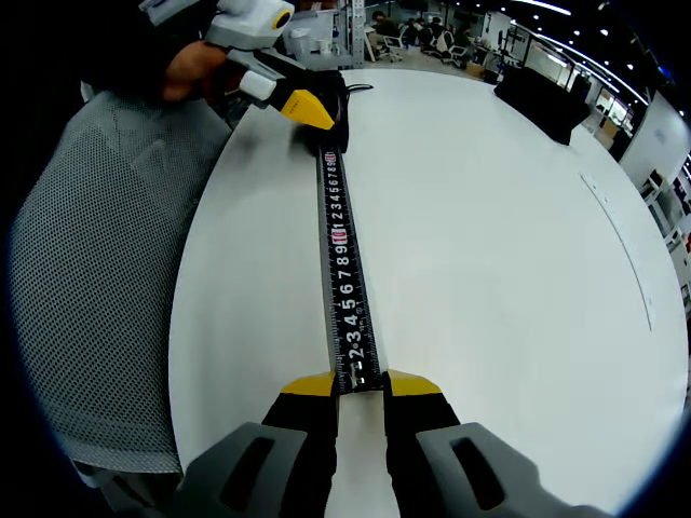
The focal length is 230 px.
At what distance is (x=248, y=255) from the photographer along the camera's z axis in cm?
16.7

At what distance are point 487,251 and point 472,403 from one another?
0.115 metres

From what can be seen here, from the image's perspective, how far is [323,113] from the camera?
0.173m

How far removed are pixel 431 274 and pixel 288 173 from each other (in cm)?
16.6

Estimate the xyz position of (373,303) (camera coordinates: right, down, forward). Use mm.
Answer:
(13, 25, 146)

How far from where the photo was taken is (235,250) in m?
0.170

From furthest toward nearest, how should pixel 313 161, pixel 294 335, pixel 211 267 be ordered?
pixel 313 161
pixel 211 267
pixel 294 335

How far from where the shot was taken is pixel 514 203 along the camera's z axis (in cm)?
18.9

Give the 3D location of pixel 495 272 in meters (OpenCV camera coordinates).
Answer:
(0.110, 0.006, 0.154)

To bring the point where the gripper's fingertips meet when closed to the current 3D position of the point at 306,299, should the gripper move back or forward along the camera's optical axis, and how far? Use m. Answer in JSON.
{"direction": "forward", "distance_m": 0.024}

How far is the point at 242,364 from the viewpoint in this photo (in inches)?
5.03

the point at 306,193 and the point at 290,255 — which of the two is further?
the point at 306,193

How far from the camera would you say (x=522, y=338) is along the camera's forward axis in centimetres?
12.8

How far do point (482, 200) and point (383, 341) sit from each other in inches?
6.36

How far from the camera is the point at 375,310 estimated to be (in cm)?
14.4

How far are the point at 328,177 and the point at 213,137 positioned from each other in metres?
0.224

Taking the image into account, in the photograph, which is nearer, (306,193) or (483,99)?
(306,193)

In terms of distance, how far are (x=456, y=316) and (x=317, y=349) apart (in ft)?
0.303

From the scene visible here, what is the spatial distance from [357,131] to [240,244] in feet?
0.637

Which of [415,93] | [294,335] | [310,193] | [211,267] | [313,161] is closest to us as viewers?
[294,335]

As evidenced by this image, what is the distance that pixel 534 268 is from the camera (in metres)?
0.154

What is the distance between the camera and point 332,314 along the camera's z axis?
0.129 m

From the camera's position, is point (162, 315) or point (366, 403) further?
point (162, 315)

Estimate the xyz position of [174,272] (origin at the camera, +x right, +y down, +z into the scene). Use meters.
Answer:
(-0.183, 0.008, 0.181)

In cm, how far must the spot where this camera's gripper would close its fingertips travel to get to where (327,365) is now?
2.0

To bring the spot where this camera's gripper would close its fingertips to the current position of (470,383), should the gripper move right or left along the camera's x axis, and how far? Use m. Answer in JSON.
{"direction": "right", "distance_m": 0.070}

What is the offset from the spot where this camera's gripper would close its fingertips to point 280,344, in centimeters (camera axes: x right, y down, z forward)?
(-5.1, -1.1, 0.9)
